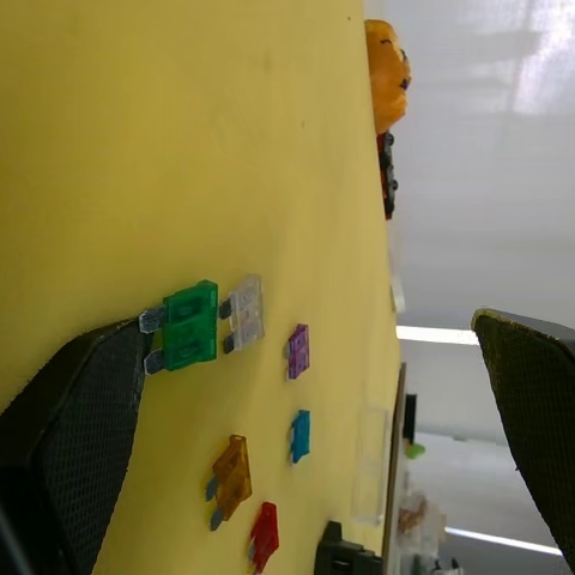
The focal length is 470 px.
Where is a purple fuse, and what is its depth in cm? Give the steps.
Position in the image: (296, 352)
Endpoints: (297, 325), (297, 377)
Size in pixels = 377 - 325 = 52 px
Real size ~ 2.2 cm
Depth = focal length * real size / size in pixels = 470 * 2.2 / 52 = 19.9 cm
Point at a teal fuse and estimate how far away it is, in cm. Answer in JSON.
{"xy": [298, 434], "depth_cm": 20.1}
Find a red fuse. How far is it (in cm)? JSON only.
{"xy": [265, 534], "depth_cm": 15.9}
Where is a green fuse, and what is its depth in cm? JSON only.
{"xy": [192, 325], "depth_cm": 10.2}
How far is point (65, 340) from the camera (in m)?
0.07
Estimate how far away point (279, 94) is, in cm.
16.7
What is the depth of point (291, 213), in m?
0.19
